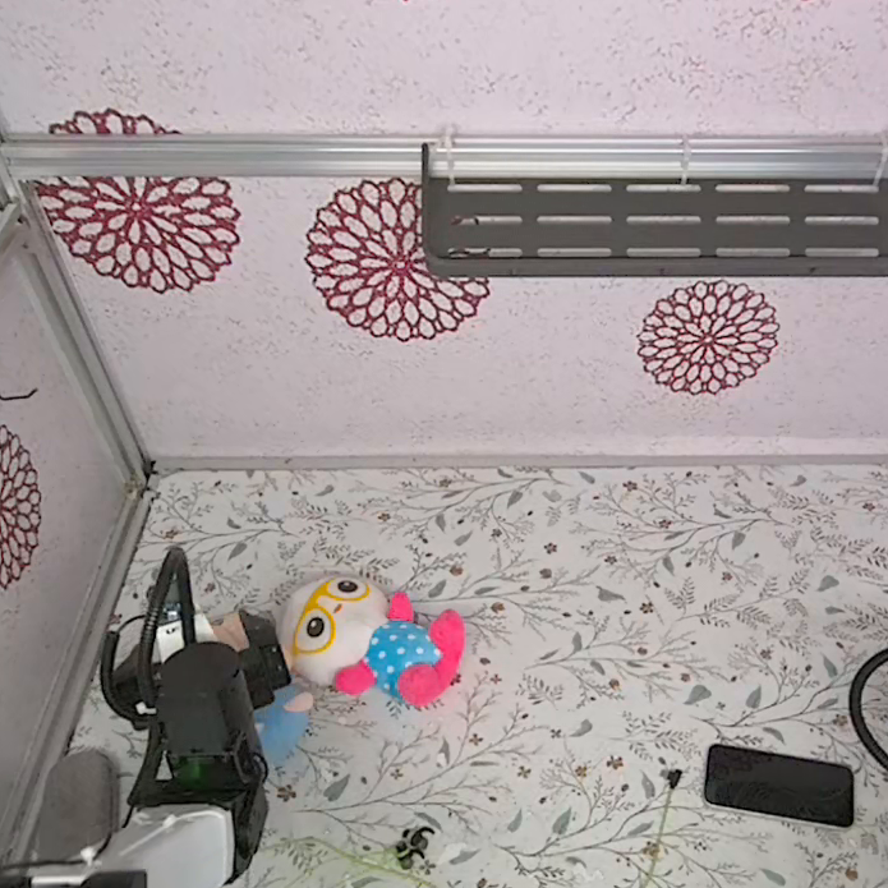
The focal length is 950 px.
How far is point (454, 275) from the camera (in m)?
1.081
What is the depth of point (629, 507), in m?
1.201
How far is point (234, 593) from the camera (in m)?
1.105
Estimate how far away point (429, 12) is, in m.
0.858
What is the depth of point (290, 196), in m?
0.998
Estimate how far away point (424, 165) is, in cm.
91.6
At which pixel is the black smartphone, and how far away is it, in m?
(731, 772), 0.979 m
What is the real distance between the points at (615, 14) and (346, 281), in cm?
40.6
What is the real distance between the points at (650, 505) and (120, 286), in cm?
66.9
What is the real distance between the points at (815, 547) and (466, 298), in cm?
51.0
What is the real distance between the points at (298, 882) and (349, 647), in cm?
23.3
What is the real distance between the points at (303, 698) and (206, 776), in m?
0.244
